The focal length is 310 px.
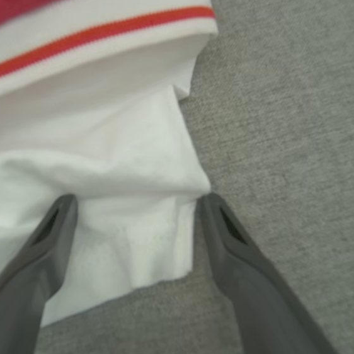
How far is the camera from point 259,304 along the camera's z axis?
71 mm

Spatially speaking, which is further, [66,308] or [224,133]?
[224,133]

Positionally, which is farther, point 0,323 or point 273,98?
point 273,98

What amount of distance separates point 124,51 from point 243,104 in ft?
0.15

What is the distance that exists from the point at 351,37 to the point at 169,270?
0.11m

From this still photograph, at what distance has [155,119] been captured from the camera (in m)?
0.10

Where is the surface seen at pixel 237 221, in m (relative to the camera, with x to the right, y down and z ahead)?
(0.017, 0.013, 0.091)

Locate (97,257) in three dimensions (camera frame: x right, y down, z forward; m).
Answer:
(-0.024, 0.025, 0.093)

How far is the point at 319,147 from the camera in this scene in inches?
4.25

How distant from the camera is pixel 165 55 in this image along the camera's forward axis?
0.10 m

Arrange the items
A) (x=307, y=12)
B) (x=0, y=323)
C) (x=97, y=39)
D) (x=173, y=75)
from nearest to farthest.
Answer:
(x=0, y=323) → (x=97, y=39) → (x=173, y=75) → (x=307, y=12)

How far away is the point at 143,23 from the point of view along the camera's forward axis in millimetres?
87

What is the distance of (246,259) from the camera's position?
0.08m

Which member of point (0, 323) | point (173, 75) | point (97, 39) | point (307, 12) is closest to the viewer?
point (0, 323)

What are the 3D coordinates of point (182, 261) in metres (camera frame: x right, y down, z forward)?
(0.001, 0.025, 0.094)

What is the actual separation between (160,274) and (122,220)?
1.9 centimetres

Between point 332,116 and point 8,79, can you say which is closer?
point 8,79

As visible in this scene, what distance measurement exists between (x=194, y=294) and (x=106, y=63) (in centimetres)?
7.3

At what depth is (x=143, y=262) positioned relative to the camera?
0.09 m

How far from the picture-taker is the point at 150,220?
94 mm

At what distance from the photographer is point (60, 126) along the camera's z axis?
0.10 m

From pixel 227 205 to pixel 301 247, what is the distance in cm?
2.4
